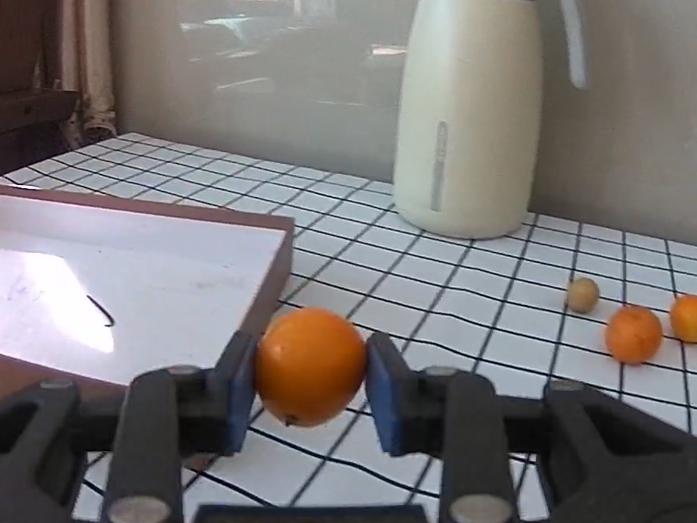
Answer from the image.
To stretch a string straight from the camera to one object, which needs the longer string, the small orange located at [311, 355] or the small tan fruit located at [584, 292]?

the small tan fruit

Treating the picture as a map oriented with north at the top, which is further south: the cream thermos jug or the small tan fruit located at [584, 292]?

the small tan fruit

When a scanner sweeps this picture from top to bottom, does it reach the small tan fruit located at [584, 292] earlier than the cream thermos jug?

no

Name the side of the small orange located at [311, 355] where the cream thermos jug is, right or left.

right

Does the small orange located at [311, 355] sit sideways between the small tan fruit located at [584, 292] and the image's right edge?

no

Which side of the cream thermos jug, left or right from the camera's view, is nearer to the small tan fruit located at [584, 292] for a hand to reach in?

right

